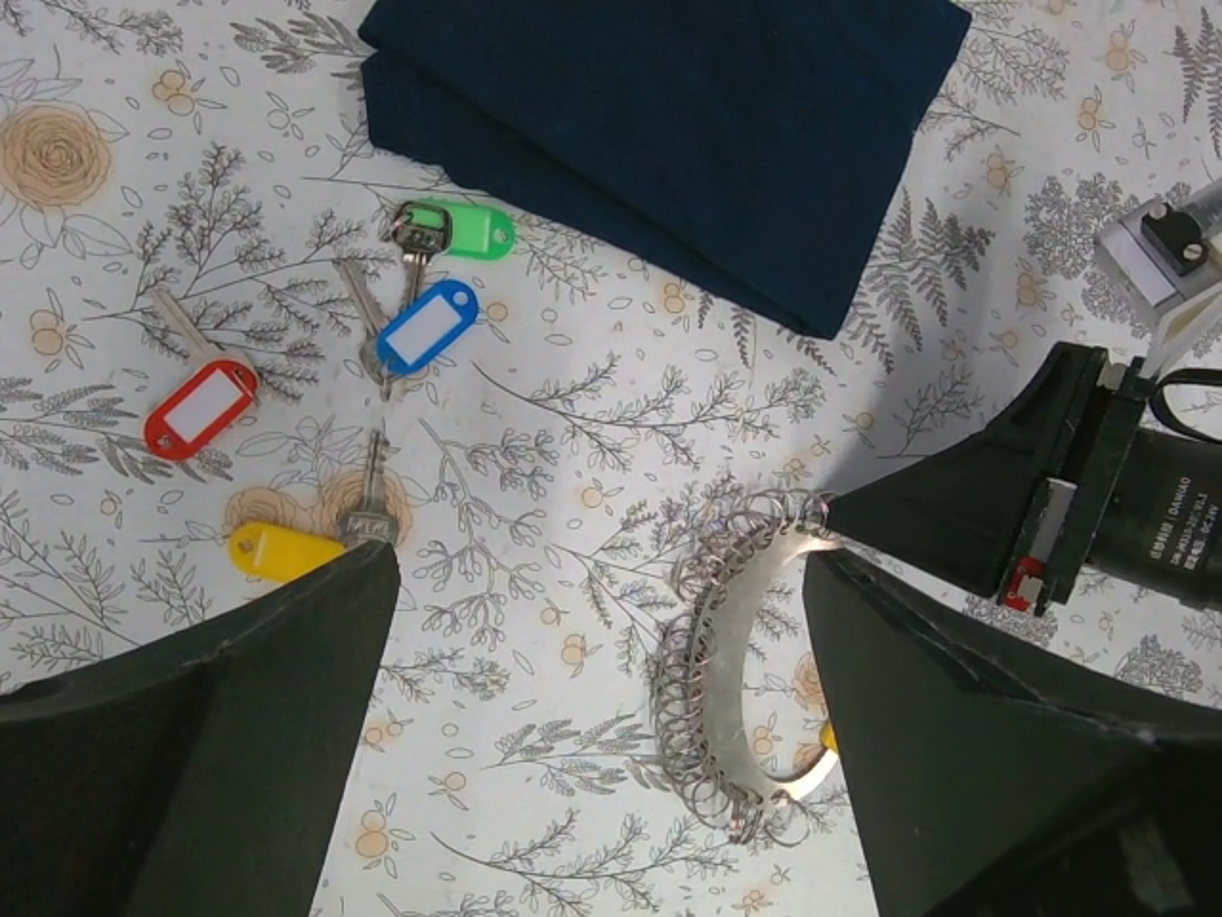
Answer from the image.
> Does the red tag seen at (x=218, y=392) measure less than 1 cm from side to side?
No.
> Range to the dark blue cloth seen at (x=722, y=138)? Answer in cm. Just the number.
30.9
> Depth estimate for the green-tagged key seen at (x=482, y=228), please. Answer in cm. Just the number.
31.3
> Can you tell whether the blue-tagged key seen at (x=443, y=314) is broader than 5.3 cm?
No.
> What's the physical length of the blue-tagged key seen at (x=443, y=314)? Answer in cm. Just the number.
4.7
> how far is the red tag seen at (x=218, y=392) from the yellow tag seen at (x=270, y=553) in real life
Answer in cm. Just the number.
6.7
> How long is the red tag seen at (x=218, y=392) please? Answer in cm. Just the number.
5.0
